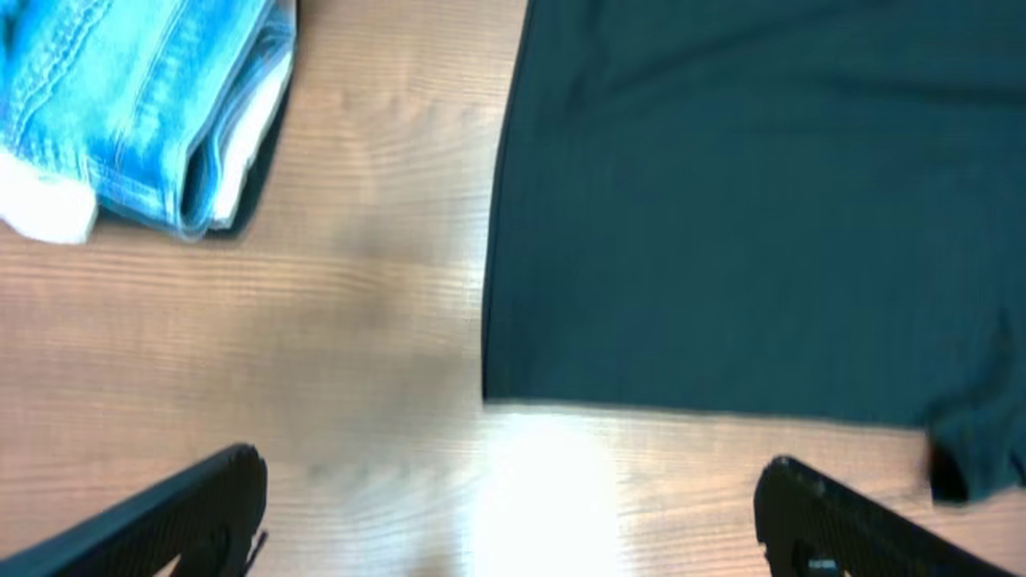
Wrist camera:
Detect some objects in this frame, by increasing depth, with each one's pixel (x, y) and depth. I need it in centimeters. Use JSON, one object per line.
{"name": "folded blue denim jeans", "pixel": [125, 101], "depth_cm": 26.7}
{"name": "white cloth", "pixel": [246, 137], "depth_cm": 32.8}
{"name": "dark green cloth", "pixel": [816, 209], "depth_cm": 41.9}

